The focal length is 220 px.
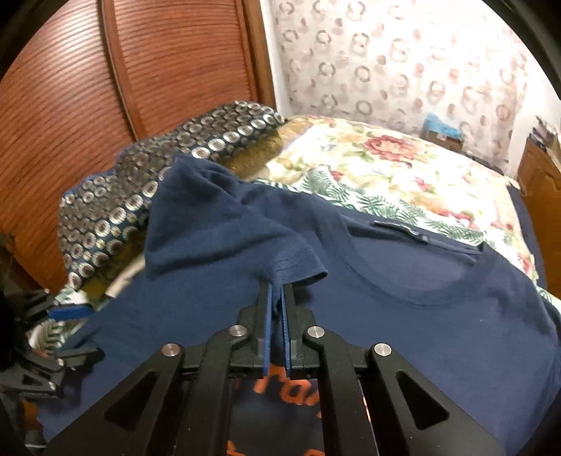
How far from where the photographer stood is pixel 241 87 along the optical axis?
947 mm

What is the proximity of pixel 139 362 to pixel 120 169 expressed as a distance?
0.818 feet

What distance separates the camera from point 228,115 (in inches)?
9.67

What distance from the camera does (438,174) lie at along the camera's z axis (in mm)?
712

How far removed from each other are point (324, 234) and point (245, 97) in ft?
3.637

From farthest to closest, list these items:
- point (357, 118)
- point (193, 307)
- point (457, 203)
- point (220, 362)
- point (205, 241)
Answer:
point (357, 118), point (457, 203), point (205, 241), point (193, 307), point (220, 362)

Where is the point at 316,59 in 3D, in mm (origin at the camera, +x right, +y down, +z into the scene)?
(375, -1532, 1439)

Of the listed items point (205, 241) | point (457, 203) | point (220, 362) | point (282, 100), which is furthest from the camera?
point (282, 100)

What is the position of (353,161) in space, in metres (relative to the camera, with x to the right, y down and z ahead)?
(0.331, -0.293, 0.818)

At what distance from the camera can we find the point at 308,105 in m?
1.827

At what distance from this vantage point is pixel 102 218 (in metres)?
0.156

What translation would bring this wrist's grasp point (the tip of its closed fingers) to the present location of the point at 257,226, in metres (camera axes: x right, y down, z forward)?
(-0.014, -0.041, 0.041)

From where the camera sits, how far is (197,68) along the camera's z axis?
27.31 inches

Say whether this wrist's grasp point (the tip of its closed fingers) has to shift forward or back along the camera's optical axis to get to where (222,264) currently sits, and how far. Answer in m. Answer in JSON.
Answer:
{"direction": "forward", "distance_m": 0.036}

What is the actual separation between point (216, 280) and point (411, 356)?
0.508 feet

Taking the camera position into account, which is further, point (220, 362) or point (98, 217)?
point (98, 217)

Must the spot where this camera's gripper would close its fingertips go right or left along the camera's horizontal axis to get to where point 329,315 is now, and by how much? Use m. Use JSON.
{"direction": "right", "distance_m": 0.039}

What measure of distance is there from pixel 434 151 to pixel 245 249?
3.926ft

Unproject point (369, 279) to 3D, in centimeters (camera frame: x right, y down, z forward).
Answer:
(7.6, 3.8, 15.8)

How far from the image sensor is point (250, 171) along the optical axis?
0.875 ft

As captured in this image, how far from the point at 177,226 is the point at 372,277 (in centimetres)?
16.7

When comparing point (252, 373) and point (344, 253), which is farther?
point (344, 253)

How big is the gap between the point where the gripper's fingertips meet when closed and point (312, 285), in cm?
4.4

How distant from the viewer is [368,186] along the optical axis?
673 millimetres

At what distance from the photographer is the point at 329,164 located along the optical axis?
805 mm

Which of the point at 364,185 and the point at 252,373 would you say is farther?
the point at 364,185

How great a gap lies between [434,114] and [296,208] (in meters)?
1.876
